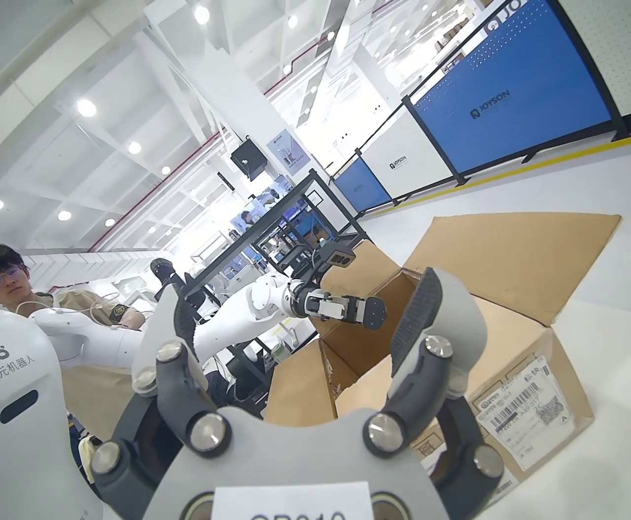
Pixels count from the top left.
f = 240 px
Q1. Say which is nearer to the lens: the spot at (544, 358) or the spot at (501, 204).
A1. The spot at (544, 358)

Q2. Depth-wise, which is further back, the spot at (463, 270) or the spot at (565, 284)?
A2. The spot at (463, 270)

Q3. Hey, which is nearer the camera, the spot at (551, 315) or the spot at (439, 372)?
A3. The spot at (439, 372)

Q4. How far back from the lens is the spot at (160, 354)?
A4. 7.6 centimeters

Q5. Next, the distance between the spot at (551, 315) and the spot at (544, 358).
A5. 4.1 centimeters

